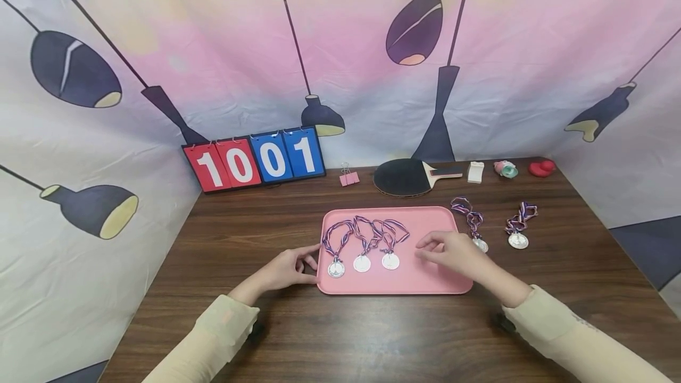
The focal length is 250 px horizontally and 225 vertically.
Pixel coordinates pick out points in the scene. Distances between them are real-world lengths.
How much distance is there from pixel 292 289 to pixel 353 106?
0.477 meters

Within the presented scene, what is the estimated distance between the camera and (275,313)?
48.3cm

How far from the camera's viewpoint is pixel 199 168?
684 millimetres

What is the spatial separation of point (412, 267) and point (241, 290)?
327mm

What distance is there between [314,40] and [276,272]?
471 mm

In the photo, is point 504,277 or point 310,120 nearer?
point 504,277

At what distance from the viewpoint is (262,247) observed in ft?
1.934

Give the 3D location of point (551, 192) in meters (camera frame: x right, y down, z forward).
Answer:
(0.492, 0.004, 0.606)

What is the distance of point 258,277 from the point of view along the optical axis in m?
0.427

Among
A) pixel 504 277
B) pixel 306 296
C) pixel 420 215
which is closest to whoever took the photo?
pixel 504 277

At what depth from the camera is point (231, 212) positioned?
0.667m

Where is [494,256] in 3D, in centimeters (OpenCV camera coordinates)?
(30.3, 15.1, 51.9)

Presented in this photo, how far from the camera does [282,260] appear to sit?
0.465 metres

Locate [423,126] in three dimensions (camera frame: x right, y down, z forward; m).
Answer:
(0.186, -0.179, 0.623)

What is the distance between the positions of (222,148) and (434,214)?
1.879 feet

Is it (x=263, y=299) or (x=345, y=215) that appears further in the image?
(x=345, y=215)

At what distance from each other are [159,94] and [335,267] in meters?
0.552

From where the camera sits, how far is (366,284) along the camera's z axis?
0.503 meters

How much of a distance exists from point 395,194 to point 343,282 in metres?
0.271

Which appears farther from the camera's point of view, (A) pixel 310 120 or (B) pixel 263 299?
(A) pixel 310 120

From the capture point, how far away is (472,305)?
0.456 metres

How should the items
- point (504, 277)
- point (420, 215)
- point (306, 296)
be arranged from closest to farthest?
1. point (504, 277)
2. point (306, 296)
3. point (420, 215)

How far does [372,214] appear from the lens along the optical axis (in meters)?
0.605
